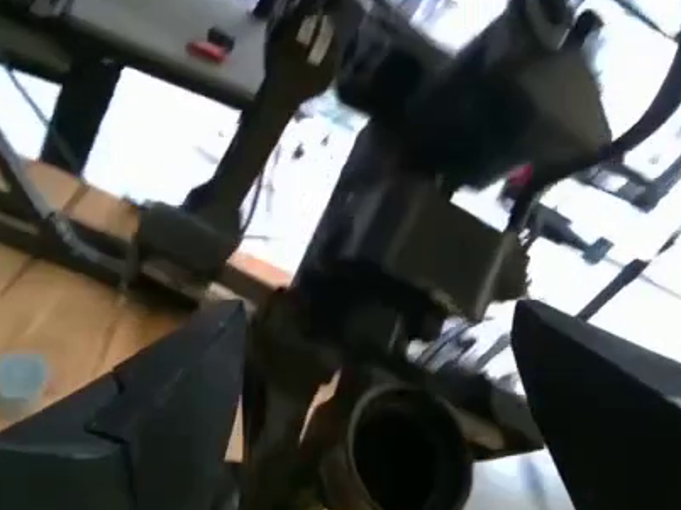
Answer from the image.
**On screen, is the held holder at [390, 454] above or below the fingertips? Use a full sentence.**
The held holder at [390, 454] appears below the fingertips in the picture.

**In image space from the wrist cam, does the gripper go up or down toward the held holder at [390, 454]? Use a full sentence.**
To face the held holder at [390, 454] head-on, the arm should shift in its camera frame down.

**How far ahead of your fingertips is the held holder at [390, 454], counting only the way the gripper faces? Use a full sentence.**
The gripper's remaining advance to be level with the held holder at [390, 454] is 74mm.

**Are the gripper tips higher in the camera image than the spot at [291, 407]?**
Yes.

